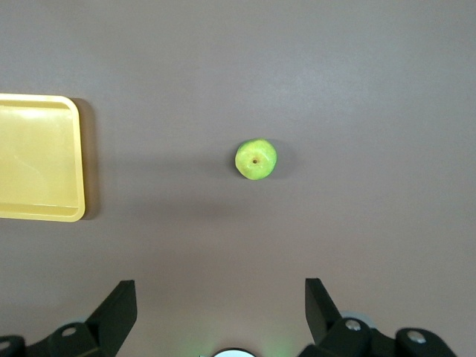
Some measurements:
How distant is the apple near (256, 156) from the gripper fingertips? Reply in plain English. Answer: Distance from the claw tips to the apple near (256, 156) is estimated at 14.6 inches.
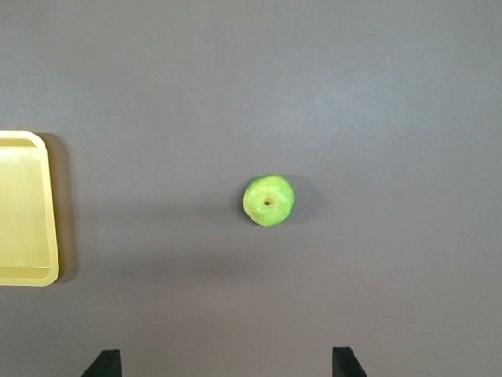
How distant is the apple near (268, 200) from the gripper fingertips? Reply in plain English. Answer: Distance from the claw tips to the apple near (268, 200) is estimated at 14.6 inches.
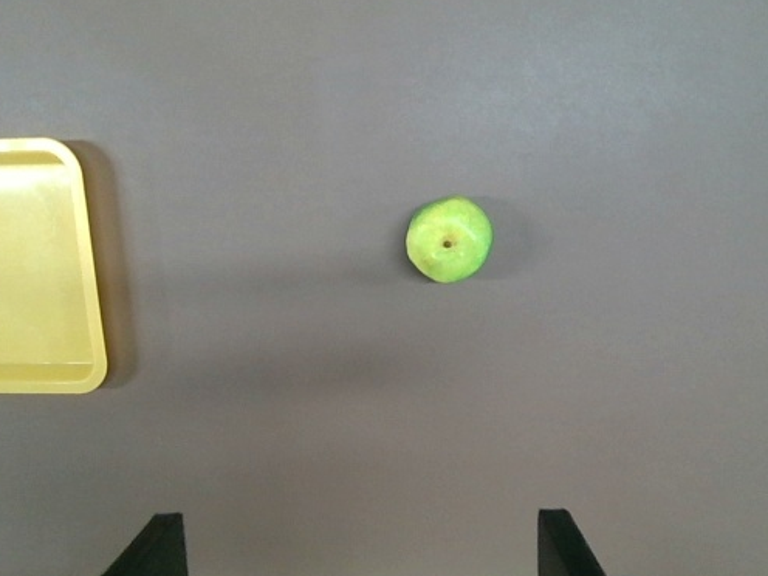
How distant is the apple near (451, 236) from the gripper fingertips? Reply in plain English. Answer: Distance from the claw tips to the apple near (451, 236) is estimated at 14.9 inches.
